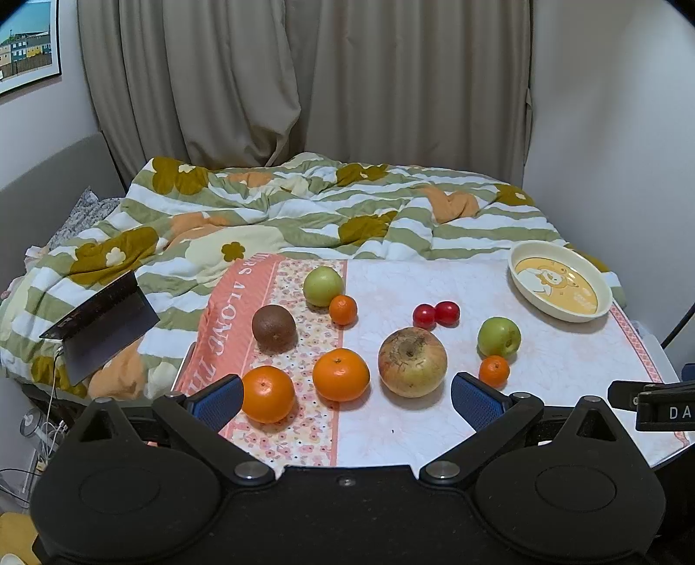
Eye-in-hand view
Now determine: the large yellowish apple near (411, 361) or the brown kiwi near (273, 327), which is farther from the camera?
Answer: brown kiwi
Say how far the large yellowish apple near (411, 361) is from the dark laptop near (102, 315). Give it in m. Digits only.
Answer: 0.829
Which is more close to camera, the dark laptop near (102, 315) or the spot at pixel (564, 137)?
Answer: dark laptop near (102, 315)
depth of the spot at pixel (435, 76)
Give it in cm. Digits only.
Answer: 117.5
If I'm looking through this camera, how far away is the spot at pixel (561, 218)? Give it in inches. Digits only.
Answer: 43.3
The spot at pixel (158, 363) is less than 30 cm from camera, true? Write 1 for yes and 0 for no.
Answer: 0
